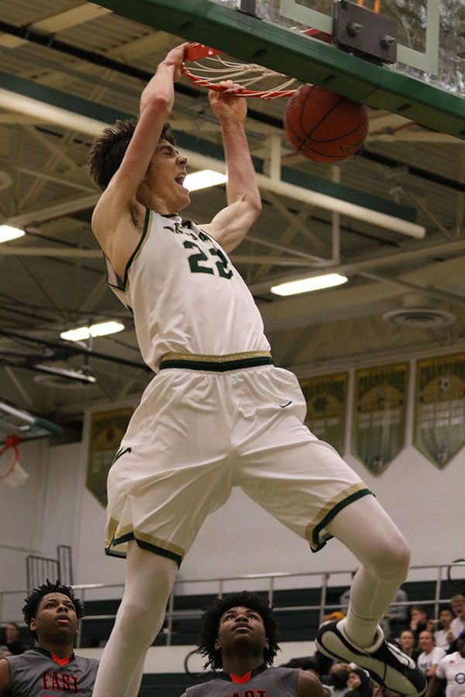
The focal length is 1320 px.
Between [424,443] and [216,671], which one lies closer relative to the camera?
[216,671]

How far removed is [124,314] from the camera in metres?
19.4

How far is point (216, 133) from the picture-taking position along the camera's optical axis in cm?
1456

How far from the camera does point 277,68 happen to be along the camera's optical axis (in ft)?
16.3

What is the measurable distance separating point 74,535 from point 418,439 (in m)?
7.44

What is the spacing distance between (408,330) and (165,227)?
1583cm

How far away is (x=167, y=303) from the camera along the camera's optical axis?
458cm

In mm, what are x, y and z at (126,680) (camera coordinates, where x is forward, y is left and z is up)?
(4297, 346, -1085)

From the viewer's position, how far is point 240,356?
4523 millimetres

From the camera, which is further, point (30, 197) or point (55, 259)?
point (55, 259)

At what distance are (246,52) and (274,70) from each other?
0.18 meters

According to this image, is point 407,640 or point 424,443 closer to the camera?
point 407,640

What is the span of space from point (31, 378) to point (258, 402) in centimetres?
2027

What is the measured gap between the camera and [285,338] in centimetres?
2183

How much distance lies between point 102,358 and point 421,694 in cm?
1701

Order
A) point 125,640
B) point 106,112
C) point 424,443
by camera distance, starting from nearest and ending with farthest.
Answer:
point 125,640 → point 106,112 → point 424,443

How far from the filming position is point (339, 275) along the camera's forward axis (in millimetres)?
16656

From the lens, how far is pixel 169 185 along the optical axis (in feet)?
15.8

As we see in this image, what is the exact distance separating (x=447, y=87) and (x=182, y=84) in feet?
28.2

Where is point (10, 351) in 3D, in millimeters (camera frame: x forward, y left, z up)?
(20812, 3513, -43)

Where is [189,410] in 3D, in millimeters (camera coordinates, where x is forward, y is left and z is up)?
(4430, 145, -207)

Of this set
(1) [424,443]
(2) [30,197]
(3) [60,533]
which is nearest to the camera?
(2) [30,197]

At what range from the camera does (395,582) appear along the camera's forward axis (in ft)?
14.1
